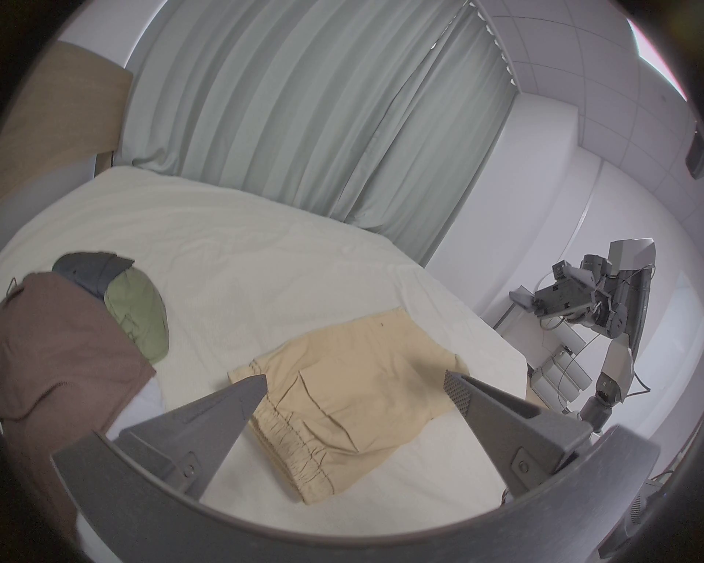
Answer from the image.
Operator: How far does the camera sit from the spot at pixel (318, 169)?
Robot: Looks like 109.1 cm.
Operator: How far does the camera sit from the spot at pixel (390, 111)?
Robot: Looks like 97.1 cm.
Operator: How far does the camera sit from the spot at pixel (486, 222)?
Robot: Looks like 176.7 cm.
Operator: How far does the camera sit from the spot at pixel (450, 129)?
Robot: Looks like 122.0 cm.
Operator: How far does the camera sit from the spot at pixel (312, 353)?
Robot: Looks like 24.4 cm.
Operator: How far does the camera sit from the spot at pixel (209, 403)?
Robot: Looks like 5.0 cm.
